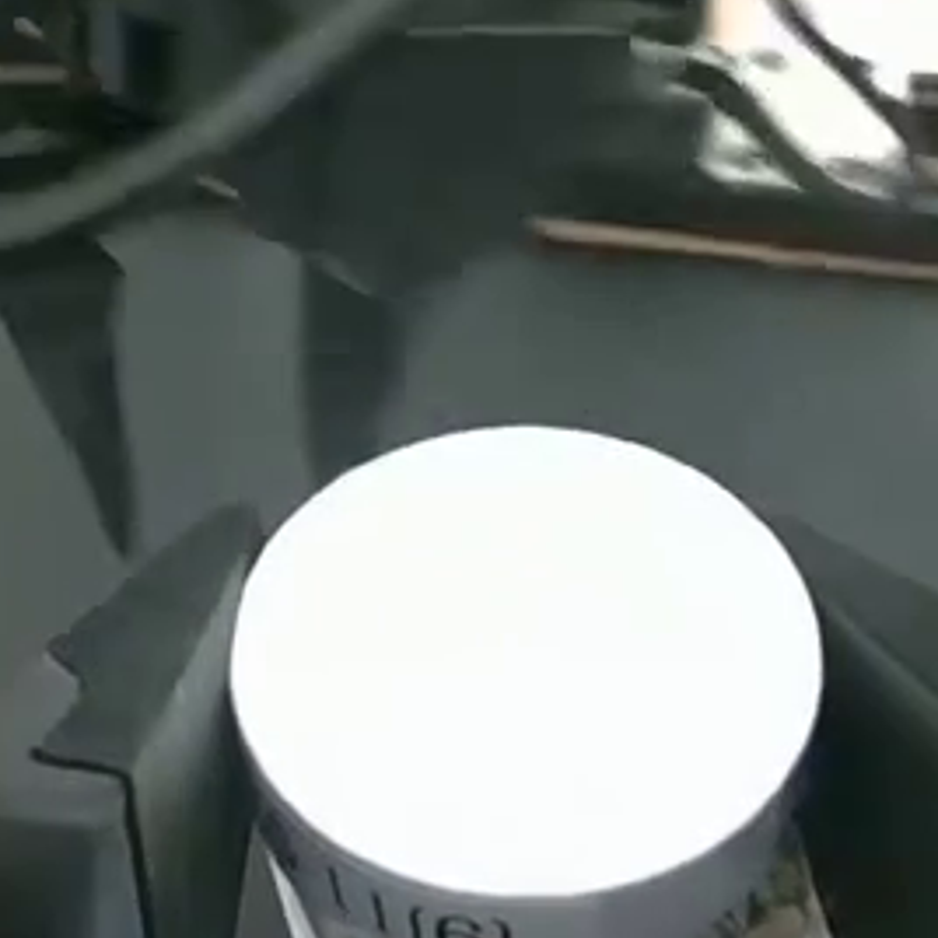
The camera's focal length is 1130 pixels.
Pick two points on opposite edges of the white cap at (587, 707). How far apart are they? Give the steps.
True span: about 4.1 cm
Endpoints: (236, 707), (817, 707)
Span in pixels = 817 - 236 = 581 px
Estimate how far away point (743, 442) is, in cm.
28.8
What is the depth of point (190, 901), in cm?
6.9
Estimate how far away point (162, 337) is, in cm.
34.1
